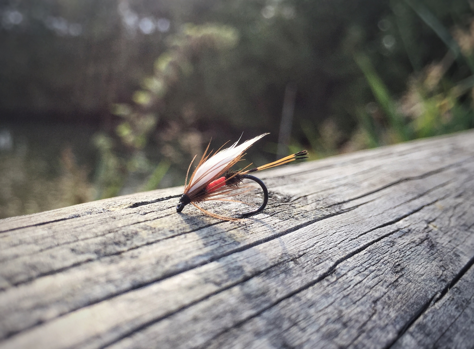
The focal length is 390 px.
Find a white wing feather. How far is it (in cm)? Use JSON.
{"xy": [219, 163], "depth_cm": 6.8}
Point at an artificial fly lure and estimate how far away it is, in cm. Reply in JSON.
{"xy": [225, 177], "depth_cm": 7.0}
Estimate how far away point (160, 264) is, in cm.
5.3
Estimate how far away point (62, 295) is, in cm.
4.6
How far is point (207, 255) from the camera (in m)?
0.056
